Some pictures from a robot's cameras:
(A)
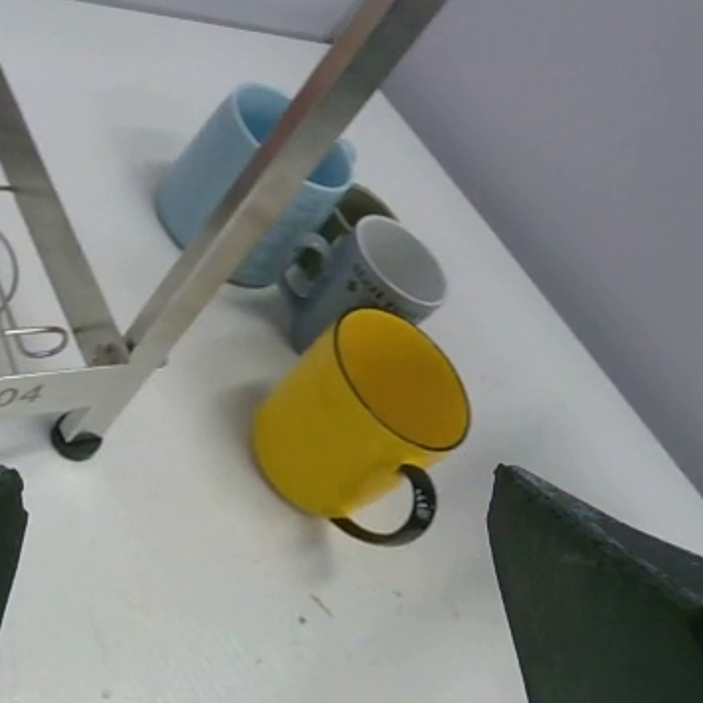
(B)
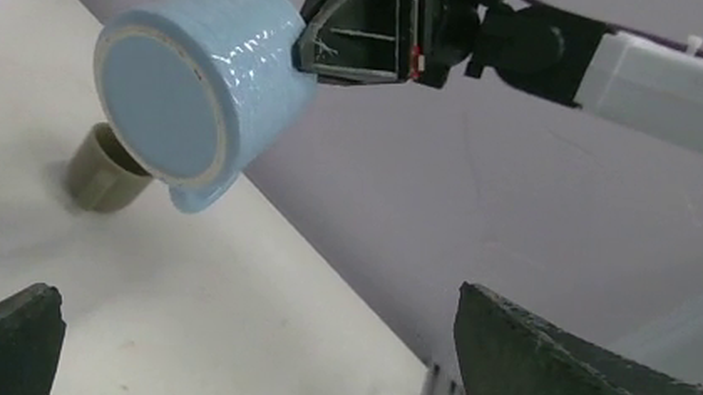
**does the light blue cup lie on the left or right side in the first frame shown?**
left

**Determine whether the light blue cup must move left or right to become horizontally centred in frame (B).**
right

